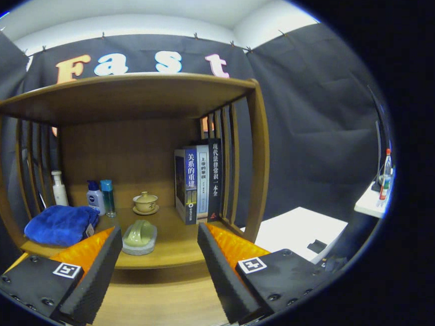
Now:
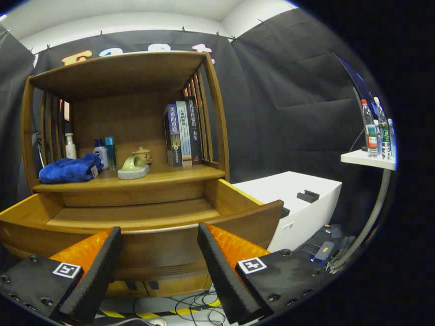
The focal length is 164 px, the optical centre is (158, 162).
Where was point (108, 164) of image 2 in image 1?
[104, 210]
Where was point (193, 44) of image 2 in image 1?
[205, 54]
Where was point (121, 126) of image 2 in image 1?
[120, 159]
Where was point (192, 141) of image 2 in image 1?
[210, 197]
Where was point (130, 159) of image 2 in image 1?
[135, 229]
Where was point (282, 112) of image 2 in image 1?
[296, 138]
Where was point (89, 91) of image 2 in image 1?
[81, 117]
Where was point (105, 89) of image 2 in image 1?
[102, 115]
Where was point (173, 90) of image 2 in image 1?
[187, 118]
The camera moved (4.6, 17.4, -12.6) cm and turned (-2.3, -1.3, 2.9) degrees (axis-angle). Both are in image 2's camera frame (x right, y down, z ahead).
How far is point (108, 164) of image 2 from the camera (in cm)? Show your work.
Same point in image 1: (104, 210)
Lens distortion: too large to triangulate
Depth ≈ 67.8 cm
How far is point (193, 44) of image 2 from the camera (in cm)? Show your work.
Same point in image 1: (205, 54)
Lens distortion: too large to triangulate
Depth ≈ 94.9 cm
